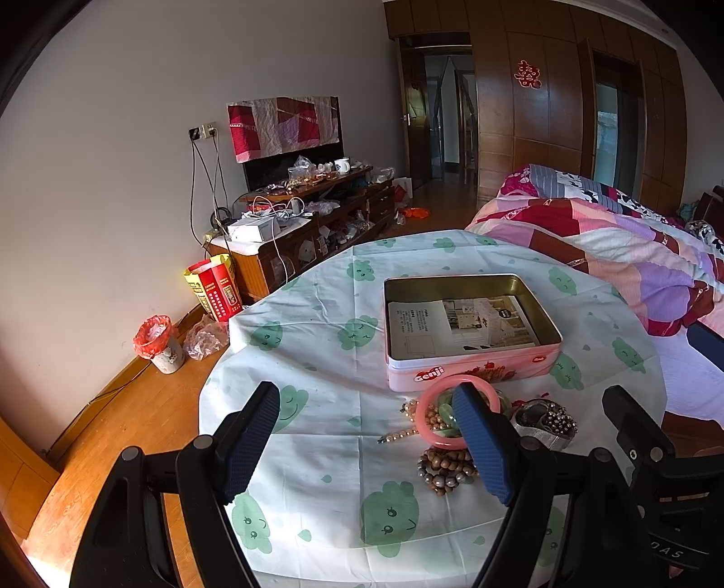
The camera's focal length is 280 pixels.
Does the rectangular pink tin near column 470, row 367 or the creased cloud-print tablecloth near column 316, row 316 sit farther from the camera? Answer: The creased cloud-print tablecloth, by depth.
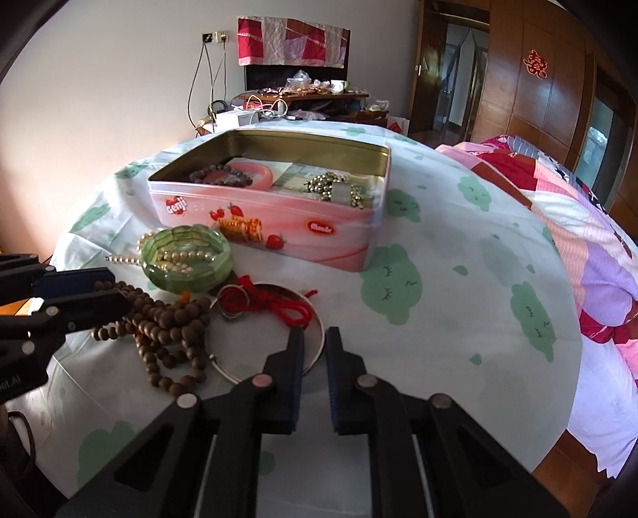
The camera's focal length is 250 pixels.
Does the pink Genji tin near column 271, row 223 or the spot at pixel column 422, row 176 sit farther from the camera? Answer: The spot at pixel column 422, row 176, by depth.
